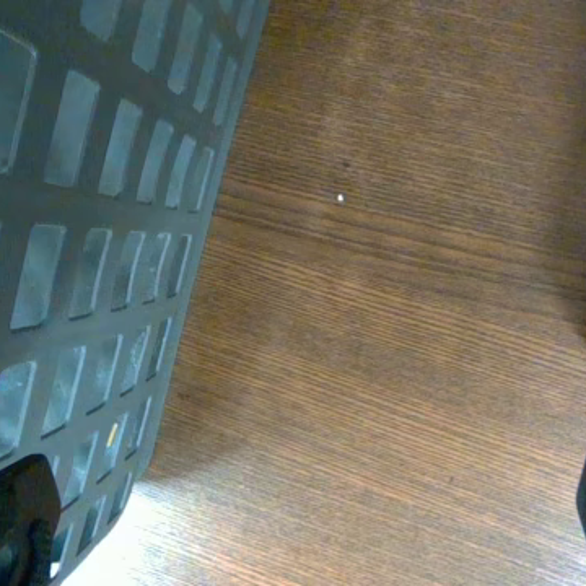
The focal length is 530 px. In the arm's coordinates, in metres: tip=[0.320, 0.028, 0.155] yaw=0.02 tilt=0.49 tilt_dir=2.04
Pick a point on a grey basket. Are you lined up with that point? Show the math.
Grey basket: pixel (18, 122)
Going straight down, the gripper lands at: (398, 358)
Gap right in the picture ≈ -0.068 m
Gap up in the picture ≈ 0.069 m
Picture right, in the arm's axes = (cos(yaw), sin(yaw)) = (cos(0.02), sin(0.02)) = (1.000, 0.020)
Picture up, in the arm's axes = (-sin(yaw), cos(yaw)) = (-0.020, 1.000)
Move = gap right × picture right + gap up × picture up = -0.068 × (1.000, 0.020) + 0.069 × (-0.020, 1.000) = (-0.069, 0.068) m
Goal = tip + move = (0.320, 0.028) + (-0.069, 0.068) = (0.251, 0.096) m
Length of the move = √((-0.069)² + 0.068²) = 0.097 m
Lined up (within 0.02 m)? 0.097 ≥ 0.02, so no
